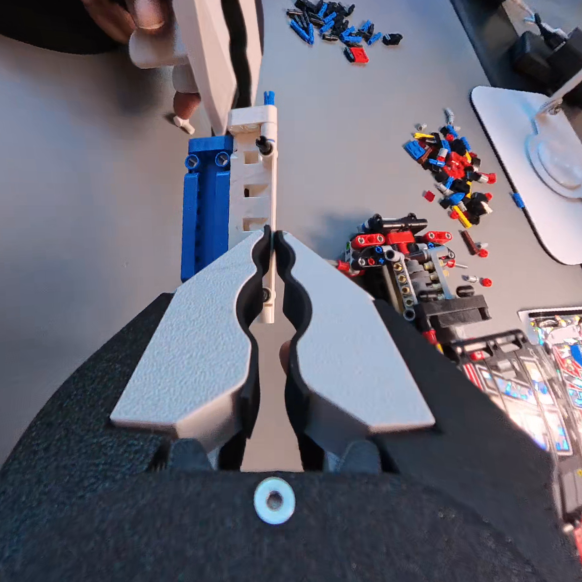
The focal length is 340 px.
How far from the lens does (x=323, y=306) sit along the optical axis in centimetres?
9.3

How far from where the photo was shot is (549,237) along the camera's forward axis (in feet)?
1.145

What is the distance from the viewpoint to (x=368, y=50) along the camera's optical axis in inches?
13.55

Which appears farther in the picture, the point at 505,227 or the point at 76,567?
the point at 505,227

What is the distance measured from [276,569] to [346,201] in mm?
257

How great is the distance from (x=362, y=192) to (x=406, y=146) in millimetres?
80

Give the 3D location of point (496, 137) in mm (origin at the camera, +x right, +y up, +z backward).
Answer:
(227, 170, -370)

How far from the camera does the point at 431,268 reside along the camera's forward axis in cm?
24.3

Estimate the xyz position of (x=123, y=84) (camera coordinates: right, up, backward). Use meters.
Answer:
(-0.122, 0.151, -0.230)

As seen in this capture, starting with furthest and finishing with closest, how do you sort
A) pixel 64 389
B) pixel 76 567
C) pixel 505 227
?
pixel 505 227, pixel 64 389, pixel 76 567

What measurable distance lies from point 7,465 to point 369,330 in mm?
77

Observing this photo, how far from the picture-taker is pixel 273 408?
20.6 cm

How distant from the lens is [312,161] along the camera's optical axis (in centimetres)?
27.2

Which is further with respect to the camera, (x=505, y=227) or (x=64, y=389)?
(x=505, y=227)

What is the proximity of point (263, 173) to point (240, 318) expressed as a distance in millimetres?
82

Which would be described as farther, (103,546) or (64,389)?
(64,389)

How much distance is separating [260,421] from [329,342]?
13.7 cm

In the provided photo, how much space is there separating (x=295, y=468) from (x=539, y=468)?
12.1 cm

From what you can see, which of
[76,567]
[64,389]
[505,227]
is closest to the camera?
[76,567]

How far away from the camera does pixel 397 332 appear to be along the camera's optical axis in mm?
86

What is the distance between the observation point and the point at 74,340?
0.584 feet

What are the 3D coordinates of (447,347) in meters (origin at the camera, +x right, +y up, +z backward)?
(0.083, -0.029, -0.187)

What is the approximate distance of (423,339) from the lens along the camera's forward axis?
85 millimetres
